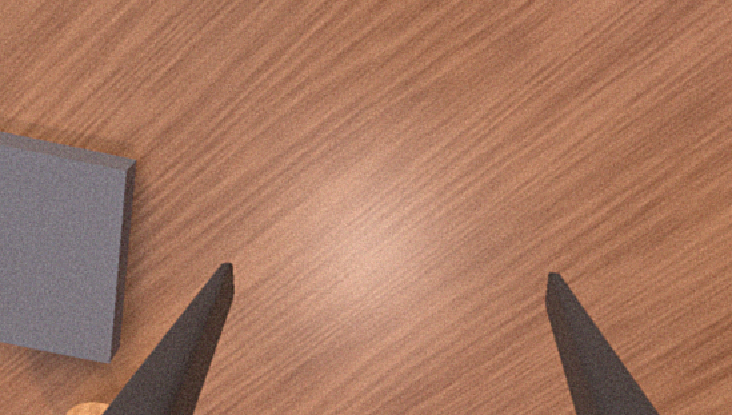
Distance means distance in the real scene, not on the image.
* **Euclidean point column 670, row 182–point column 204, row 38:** 0.15 meters.
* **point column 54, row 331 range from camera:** 0.27 meters.
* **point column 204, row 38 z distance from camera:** 0.24 meters.
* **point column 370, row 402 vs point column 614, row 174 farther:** Point column 370, row 402.
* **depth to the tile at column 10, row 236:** 0.26 meters.
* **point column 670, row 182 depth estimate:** 0.25 meters.
